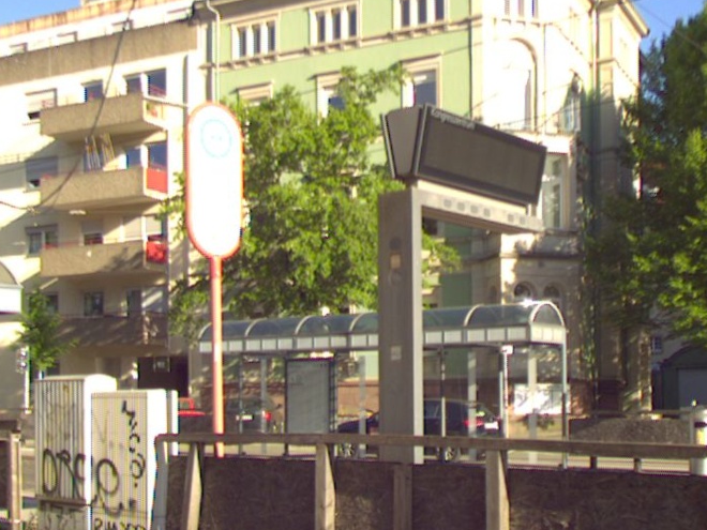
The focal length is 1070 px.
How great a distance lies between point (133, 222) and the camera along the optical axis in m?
42.6

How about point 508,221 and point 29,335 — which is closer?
point 508,221

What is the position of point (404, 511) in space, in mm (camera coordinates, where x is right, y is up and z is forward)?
(330, -1563, 6881)

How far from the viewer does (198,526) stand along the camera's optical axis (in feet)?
26.7

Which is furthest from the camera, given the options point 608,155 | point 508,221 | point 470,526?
point 608,155

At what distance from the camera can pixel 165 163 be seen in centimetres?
4190

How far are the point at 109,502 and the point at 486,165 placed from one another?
161 inches

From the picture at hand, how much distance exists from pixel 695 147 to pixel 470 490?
2612 cm

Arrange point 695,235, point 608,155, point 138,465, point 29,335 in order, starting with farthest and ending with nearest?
point 608,155 → point 29,335 → point 695,235 → point 138,465

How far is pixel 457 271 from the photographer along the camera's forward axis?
36.2 metres

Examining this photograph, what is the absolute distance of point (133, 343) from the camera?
40028mm

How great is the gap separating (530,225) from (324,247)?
22204 mm

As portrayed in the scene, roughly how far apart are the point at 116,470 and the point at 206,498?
113 centimetres

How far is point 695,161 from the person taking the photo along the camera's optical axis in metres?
30.7

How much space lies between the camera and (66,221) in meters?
44.0

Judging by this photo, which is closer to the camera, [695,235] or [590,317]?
[695,235]

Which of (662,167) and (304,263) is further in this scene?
(662,167)

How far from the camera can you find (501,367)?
20200 mm

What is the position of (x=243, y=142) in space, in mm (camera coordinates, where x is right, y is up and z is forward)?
(-890, 947, 8737)

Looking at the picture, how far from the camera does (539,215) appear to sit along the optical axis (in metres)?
8.40

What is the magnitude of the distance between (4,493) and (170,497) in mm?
2078

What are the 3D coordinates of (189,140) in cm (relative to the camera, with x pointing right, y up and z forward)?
(-127, 91, 831)

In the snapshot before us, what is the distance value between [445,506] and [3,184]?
139 feet
